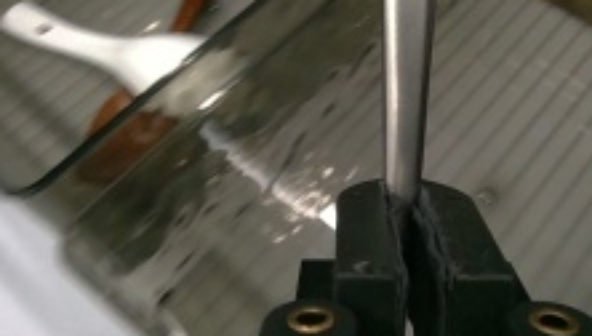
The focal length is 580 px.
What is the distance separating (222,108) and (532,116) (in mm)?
142

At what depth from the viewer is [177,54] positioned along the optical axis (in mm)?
268

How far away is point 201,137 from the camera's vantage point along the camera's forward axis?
0.712 ft

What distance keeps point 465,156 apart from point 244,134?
0.097 m

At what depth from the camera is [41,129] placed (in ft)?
0.914

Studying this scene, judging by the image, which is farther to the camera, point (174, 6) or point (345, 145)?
point (174, 6)

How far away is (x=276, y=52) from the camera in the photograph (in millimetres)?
217

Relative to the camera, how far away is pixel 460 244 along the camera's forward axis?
78mm

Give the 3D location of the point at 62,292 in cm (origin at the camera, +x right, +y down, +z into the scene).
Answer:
(-9.3, 5.0, 23.9)

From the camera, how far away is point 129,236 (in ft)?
0.740

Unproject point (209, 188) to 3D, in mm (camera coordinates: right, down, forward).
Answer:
(-35, 8, 241)

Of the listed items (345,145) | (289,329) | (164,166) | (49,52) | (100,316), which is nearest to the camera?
(289,329)

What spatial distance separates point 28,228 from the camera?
25.5 centimetres

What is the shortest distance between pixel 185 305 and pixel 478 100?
0.158 metres

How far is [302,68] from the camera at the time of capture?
0.765 feet

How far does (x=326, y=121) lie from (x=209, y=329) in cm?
10.4

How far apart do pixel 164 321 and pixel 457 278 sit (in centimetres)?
18.0

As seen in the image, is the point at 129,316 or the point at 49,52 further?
the point at 49,52

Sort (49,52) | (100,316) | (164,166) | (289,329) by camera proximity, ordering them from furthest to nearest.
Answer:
(49,52)
(100,316)
(164,166)
(289,329)

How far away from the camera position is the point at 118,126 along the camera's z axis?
0.605 ft

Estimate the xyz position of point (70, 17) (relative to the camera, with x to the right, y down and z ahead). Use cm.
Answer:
(-11.6, -7.8, 31.2)

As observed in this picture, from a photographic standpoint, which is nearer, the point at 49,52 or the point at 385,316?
the point at 385,316
